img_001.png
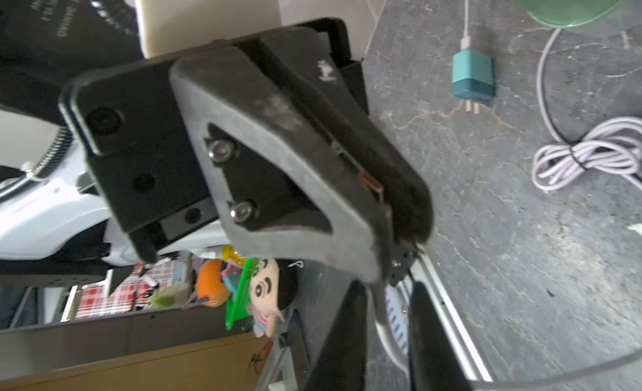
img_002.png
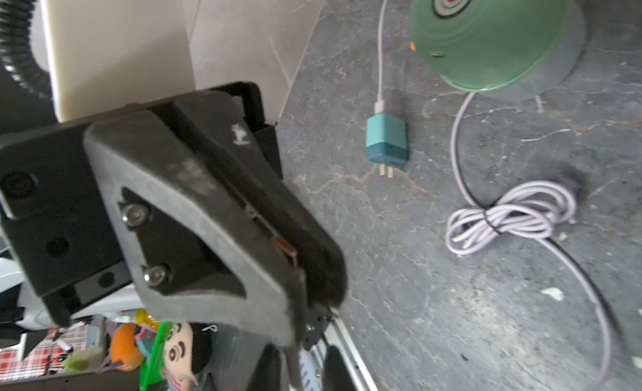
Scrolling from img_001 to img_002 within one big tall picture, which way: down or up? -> up
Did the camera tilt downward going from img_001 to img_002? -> no
